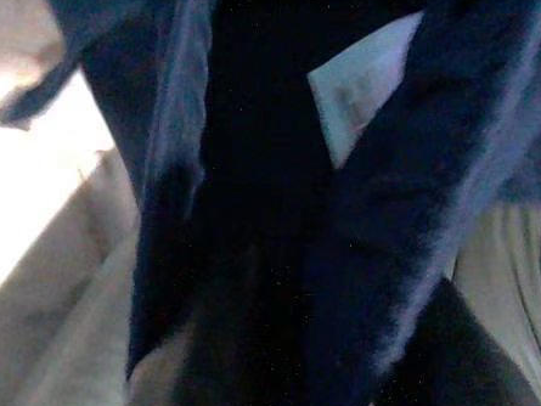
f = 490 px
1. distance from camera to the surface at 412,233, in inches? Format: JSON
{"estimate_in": 2.4}
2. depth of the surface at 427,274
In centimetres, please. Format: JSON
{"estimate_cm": 6.0}
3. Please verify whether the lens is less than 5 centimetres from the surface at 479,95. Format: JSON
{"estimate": false}
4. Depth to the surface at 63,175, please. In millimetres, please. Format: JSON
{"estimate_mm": 717}
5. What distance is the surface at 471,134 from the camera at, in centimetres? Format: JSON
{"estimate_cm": 6.3}
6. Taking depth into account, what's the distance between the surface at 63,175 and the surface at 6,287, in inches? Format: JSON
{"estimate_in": 6.9}
